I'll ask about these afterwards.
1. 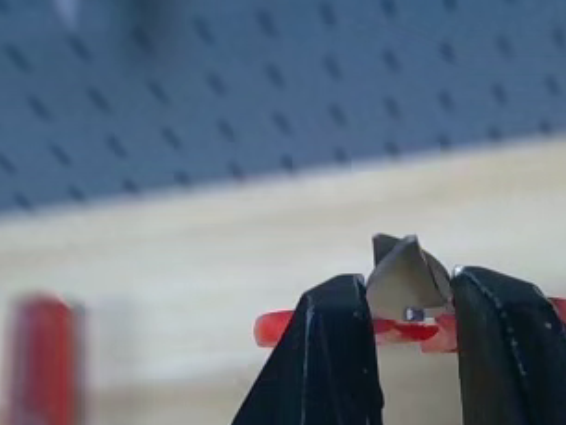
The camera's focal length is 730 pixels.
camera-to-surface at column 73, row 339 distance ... 28.5 cm.
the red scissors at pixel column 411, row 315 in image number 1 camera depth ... 10.1 cm.
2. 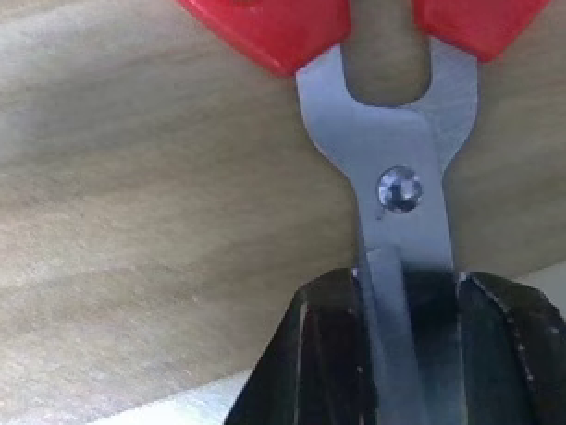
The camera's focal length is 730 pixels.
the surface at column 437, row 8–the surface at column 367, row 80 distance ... 1.4 cm.
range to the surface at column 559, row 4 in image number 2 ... 10.9 cm.
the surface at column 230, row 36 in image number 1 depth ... 29.1 cm.
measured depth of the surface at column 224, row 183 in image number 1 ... 34.4 cm.
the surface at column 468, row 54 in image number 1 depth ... 30.0 cm.
